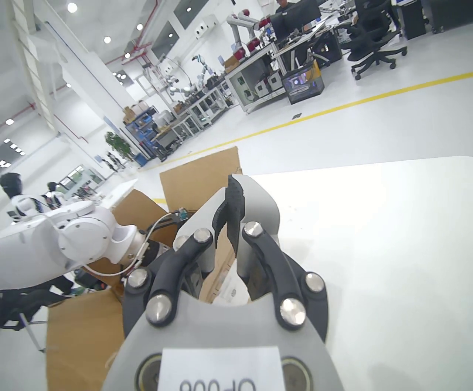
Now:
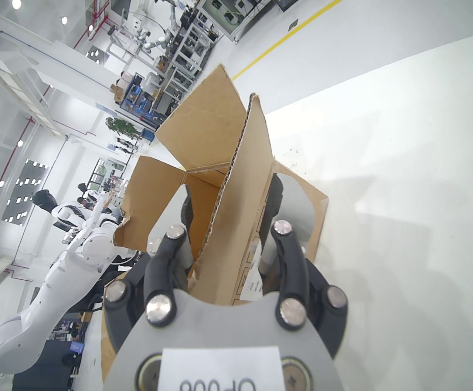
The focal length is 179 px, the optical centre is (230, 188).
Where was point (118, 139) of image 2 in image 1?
[109, 154]
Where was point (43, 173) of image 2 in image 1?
[16, 159]
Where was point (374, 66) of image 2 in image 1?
[355, 165]
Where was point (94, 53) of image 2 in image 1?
[120, 75]
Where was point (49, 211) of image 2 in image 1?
[10, 197]
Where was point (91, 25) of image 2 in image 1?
[128, 53]
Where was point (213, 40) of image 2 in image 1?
[228, 106]
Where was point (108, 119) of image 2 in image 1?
[108, 133]
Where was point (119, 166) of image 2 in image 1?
[97, 179]
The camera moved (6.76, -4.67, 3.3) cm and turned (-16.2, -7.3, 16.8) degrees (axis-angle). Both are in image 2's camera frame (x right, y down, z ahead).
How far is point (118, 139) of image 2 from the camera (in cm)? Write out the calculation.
In image 1: (109, 154)
Lens distortion: small
Without the rotation = (109, 154) rotated by (16.2, 7.3, -16.8) degrees = (121, 137)
Disparity in x = 121 - 118 = 3 px, too small to triangulate
Estimated depth: about 592.9 cm
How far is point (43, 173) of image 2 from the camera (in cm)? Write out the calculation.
In image 1: (16, 159)
Lens distortion: too large to triangulate
Estimated depth: about 540.5 cm
